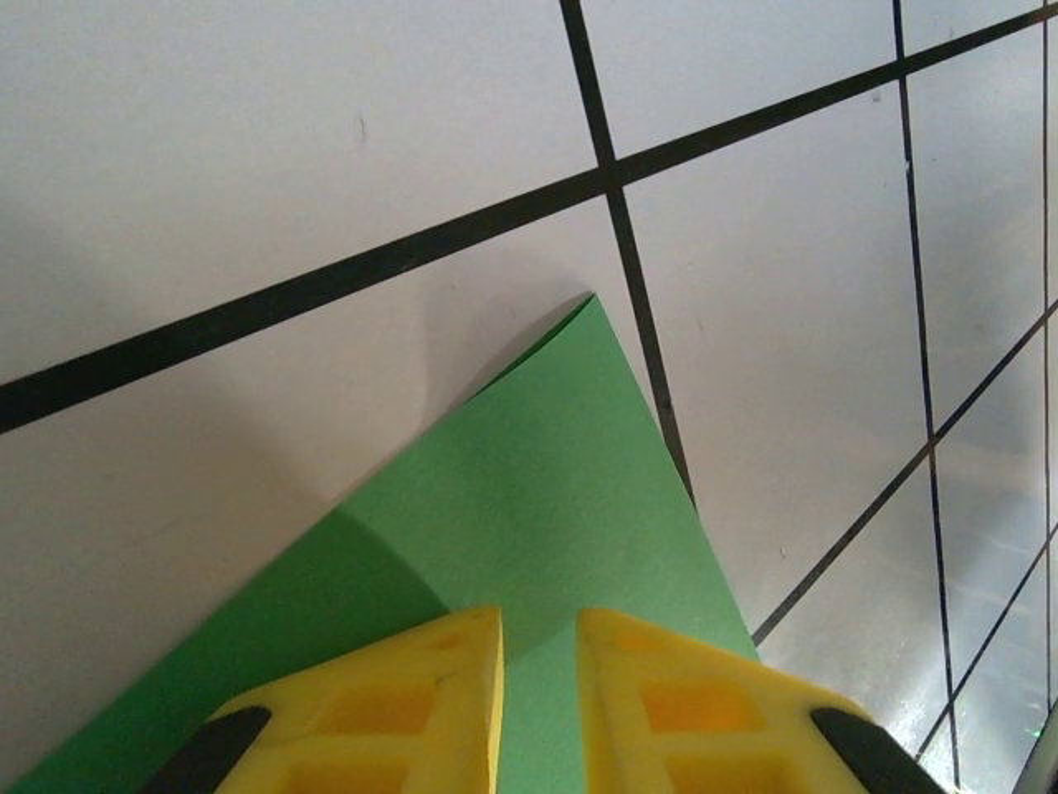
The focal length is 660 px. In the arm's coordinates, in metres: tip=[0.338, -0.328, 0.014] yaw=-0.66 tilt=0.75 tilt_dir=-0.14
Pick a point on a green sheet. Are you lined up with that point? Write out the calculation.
Green sheet: at (541, 505)
Spot straight below the gripper: (512, 625)
Error right in the image ≈ 0.004 m
Error up in the image ≈ 0.018 m
Image right, in the arm's axes = (cos(yaw), sin(yaw)) = (cos(-0.66), sin(-0.66)) = (0.790, -0.613)
Image up, in the arm's axes = (-sin(yaw), cos(yaw)) = (0.613, 0.790)
Move = error right × image right + error up × image up = 0.004 × (0.790, -0.613) + 0.018 × (0.613, 0.790) = (0.014, 0.012) m
Goal = tip + move = (0.338, -0.328) + (0.014, 0.012) = (0.352, -0.316) m
Length of the move = √(0.014² + 0.012²) = 0.018 m
Lined up (within 0.02 m)? 0.018 < 0.02, so yes
